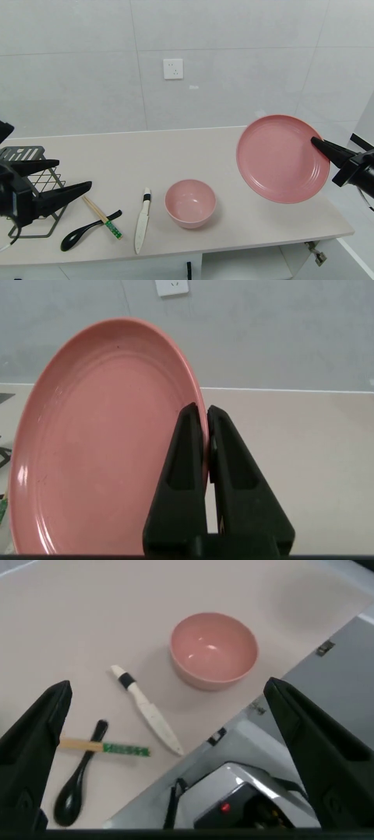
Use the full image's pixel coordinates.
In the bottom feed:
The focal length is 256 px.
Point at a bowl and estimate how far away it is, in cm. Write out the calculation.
Location: (213, 649)
Edge pixels: (191, 615), (234, 680)
Span in the image = sqrt((234 - 191)^2 + (680 - 615)^2) = 78 px
Actual span: about 14.2 cm
Distance = focal length * actual span / span in the image = 256 * 14.2 / 78 = 46.6 cm
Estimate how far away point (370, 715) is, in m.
0.72
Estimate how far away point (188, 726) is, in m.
0.44
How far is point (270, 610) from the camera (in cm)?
56.6
